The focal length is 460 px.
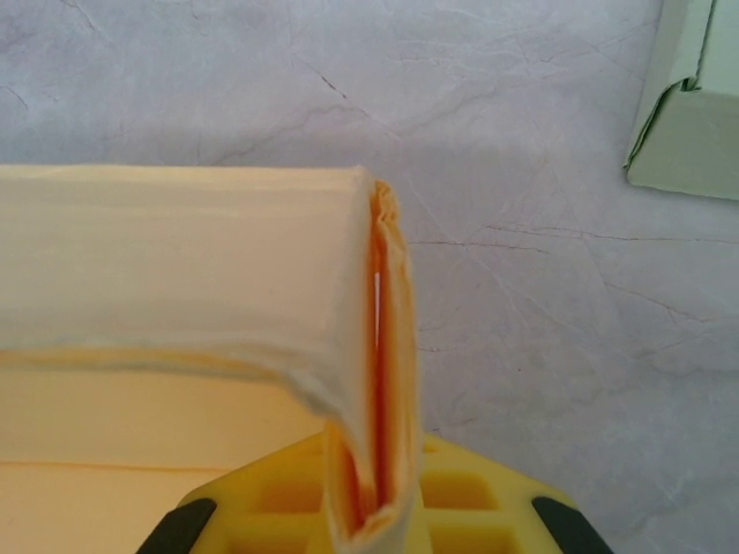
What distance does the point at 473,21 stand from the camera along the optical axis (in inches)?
7.22

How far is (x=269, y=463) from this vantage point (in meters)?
0.074

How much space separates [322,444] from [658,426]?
0.315 feet

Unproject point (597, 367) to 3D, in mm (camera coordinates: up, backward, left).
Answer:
(-25, -129, -67)

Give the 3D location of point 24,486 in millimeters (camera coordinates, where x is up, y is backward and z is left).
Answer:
(-62, -133, 100)

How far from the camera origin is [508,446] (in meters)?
0.127

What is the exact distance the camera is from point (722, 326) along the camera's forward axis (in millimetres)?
126

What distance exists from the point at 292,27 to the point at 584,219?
0.154 m

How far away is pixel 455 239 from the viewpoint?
152 mm

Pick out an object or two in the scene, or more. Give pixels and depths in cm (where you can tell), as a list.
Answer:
- paper box (174, 255)
- green box (693, 115): 11.2 cm

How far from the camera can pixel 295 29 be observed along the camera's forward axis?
8.07 inches

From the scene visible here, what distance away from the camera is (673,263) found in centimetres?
13.4

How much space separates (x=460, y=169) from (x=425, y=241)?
30 millimetres

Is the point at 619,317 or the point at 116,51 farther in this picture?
the point at 116,51

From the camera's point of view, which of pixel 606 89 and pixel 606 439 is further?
pixel 606 89

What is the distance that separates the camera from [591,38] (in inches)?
6.61

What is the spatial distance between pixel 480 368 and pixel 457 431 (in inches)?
0.77
